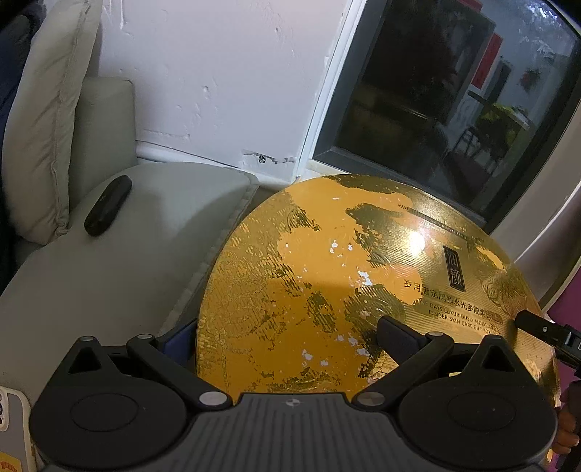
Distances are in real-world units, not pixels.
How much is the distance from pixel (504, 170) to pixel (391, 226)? Roughly 48.6 centimetres
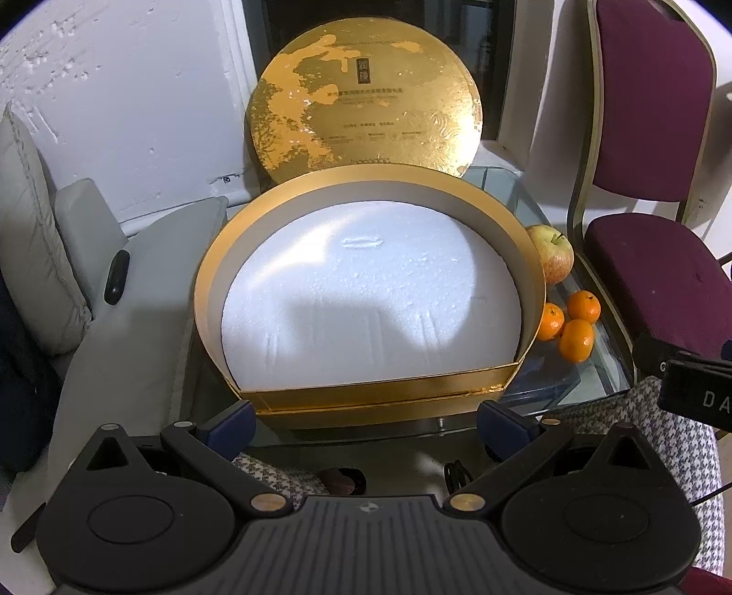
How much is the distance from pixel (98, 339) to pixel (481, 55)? Roughly 82.1 centimetres
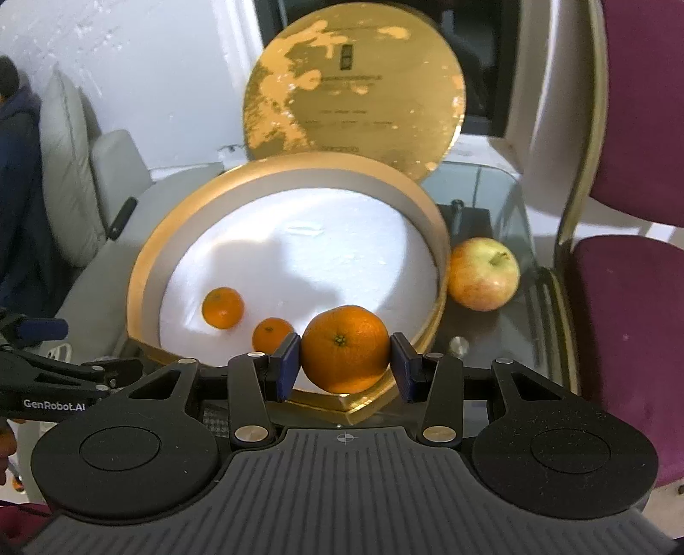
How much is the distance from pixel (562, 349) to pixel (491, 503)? Roughly 38.9 centimetres
